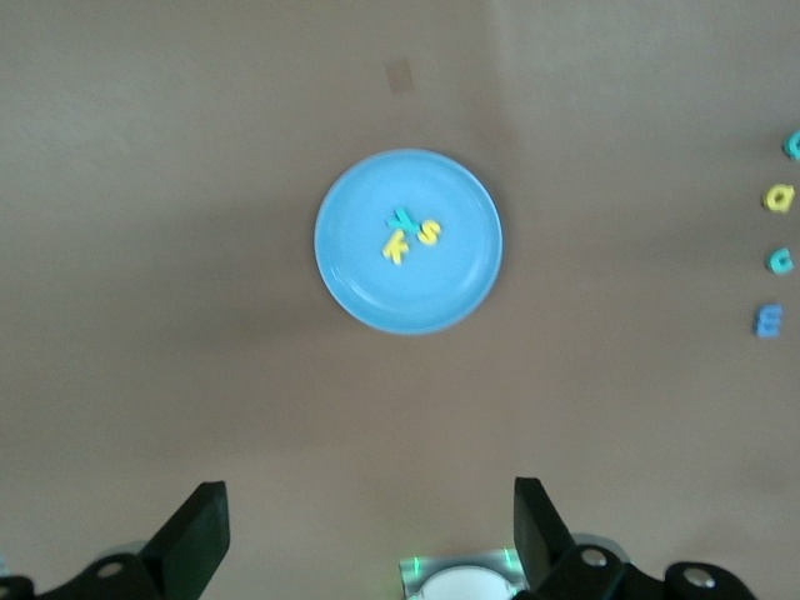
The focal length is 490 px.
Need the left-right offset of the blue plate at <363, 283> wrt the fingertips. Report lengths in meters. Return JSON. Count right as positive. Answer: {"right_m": -0.036}
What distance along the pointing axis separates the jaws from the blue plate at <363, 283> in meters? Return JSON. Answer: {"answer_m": 0.386}
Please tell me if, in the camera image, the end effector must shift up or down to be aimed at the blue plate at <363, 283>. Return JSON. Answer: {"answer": "up"}
